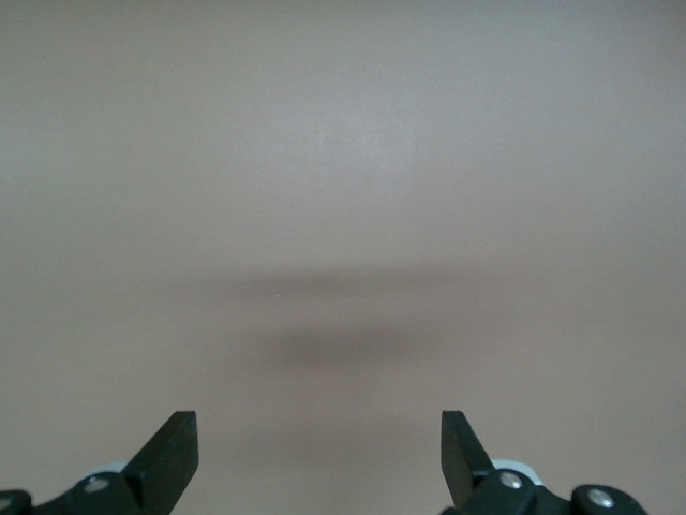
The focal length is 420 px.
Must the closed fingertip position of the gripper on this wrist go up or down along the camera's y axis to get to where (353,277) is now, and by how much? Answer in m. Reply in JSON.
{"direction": "up", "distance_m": 0.043}

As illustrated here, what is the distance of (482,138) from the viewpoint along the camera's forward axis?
1.642 ft

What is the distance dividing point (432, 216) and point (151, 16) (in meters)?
0.404

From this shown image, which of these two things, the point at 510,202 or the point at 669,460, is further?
the point at 669,460

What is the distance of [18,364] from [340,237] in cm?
45.7

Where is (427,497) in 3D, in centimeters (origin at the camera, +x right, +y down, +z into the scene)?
(11.3, 32.9, 57.7)

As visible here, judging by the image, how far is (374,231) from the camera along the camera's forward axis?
51.8 cm

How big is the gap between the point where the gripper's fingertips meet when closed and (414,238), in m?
0.379

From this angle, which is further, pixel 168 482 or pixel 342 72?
pixel 342 72

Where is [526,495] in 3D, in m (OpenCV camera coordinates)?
(0.043, 0.055, 0.098)

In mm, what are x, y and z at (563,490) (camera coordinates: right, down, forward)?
(302, 319, 574)

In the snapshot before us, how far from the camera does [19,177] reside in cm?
50.6

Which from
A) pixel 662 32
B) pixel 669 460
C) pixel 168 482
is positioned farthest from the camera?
pixel 669 460

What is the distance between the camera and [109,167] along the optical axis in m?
0.505

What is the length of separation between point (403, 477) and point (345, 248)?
1.083 feet

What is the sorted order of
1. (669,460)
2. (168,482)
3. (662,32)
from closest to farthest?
1. (168,482)
2. (662,32)
3. (669,460)

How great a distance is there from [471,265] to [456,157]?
136 mm

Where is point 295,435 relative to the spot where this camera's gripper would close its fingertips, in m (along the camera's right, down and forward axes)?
(-0.059, 0.172, 0.397)

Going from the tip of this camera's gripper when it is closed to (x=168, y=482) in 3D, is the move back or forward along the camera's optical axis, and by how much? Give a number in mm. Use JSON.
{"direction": "back", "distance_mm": 37}

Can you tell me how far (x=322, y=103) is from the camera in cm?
49.3

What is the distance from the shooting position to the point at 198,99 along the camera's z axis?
1.614 ft

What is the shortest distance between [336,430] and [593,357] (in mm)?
356

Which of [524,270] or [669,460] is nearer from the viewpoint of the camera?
[524,270]

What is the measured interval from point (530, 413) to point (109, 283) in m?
0.579

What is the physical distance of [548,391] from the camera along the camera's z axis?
553 millimetres

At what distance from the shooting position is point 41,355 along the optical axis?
54.3 centimetres

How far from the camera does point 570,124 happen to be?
49.8 centimetres
